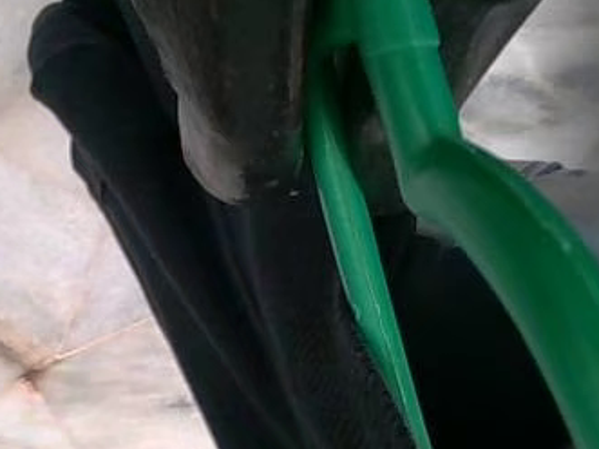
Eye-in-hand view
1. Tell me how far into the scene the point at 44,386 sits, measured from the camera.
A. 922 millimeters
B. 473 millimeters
A
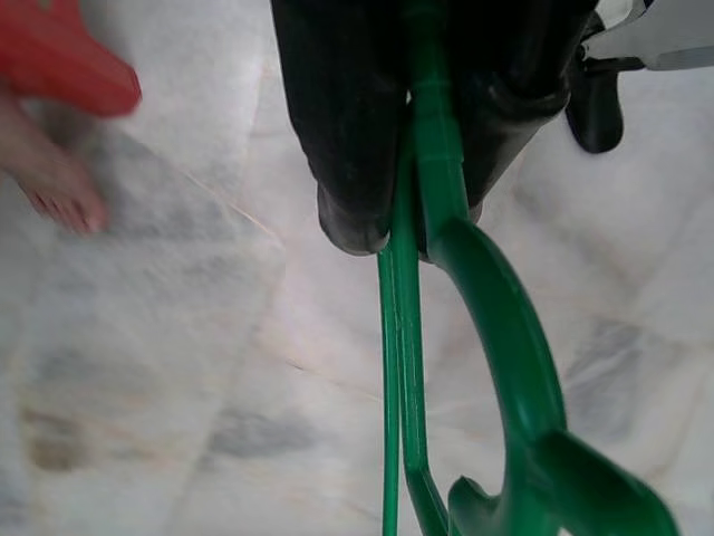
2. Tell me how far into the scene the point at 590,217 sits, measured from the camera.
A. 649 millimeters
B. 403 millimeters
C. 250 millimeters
A
